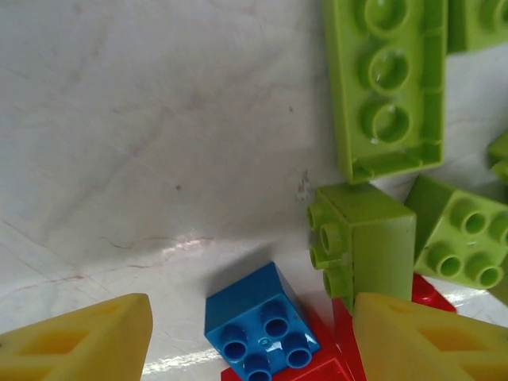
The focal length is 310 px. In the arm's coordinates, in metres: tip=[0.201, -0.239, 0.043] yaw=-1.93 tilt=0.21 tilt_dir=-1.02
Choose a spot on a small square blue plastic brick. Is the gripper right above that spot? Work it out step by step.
Small square blue plastic brick: at (256, 327)
Spot straight below the gripper: (241, 262)
Error right in the picture ≈ 0.003 m
Error up in the picture ≈ -0.015 m
Picture right, in the arm's axes = (cos(yaw), sin(yaw)) = (cos(-1.93), sin(-1.93)) = (-0.352, -0.936)
Picture up, in the arm's axes = (-sin(yaw), cos(yaw)) = (0.936, -0.352)
Move = error right × picture right + error up × picture up = 0.003 × (-0.352, -0.936) + (-0.015) × (0.936, -0.352) = (-0.015, 0.002) m
Target = tip + move = (0.201, -0.239) + (-0.015, 0.002) = (0.186, -0.237) m
Length of the move = √((-0.015)² + 0.002²) = 0.015 m
Lined up (within 0.02 m)? 0.015 < 0.02, so yes
